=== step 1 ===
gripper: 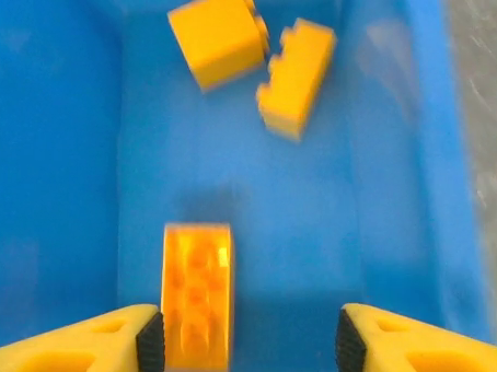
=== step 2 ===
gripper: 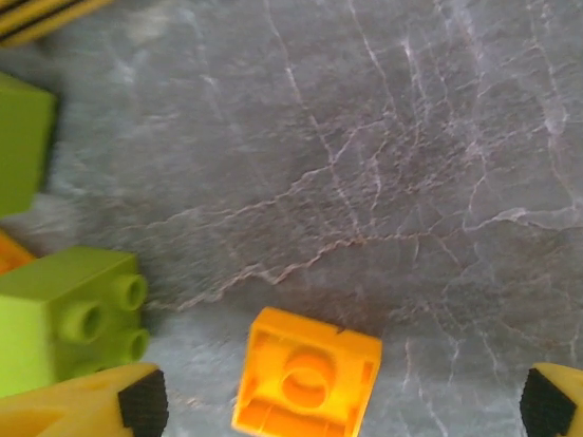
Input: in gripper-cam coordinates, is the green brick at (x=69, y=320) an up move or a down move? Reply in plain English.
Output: Move the hand up.
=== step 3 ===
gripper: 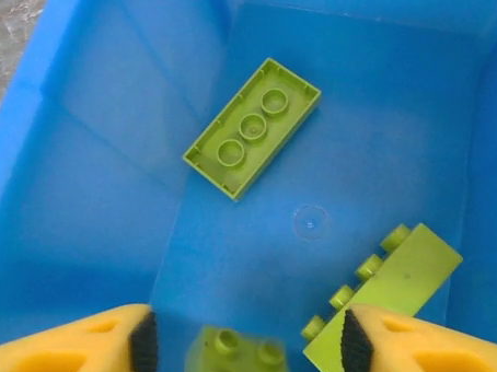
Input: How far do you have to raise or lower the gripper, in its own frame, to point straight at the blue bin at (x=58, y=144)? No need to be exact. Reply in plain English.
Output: Shift 3 centimeters up to line up.
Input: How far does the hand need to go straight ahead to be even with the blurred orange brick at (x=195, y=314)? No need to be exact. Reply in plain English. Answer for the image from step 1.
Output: Roughly 8 centimeters ahead of the tips.
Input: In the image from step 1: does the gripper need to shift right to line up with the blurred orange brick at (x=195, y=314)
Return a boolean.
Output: false
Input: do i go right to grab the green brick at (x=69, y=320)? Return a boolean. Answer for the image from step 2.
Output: false
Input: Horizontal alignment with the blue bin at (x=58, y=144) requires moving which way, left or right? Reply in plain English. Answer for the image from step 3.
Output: The blue bin at (x=58, y=144)? left.
